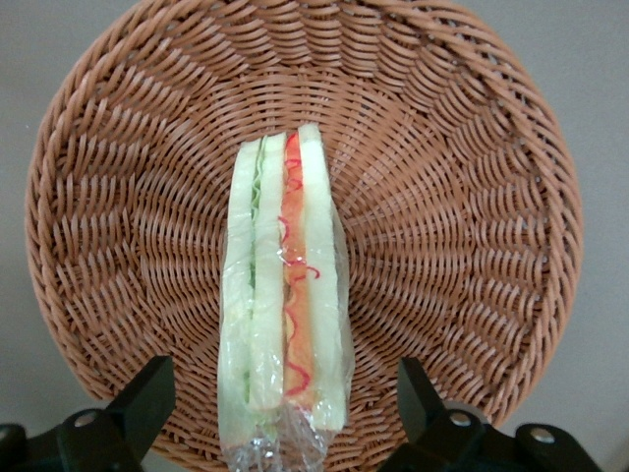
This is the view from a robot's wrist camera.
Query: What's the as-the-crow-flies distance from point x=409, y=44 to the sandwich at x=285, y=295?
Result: Around 13.4 cm.
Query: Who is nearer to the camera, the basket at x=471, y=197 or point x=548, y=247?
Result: That would be point x=548, y=247.
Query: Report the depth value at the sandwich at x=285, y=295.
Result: Maybe 15.6 cm.
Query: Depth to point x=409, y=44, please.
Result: That's 18.4 cm.
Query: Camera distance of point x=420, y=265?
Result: 23.6 cm from the camera.
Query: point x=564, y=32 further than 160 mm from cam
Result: Yes.
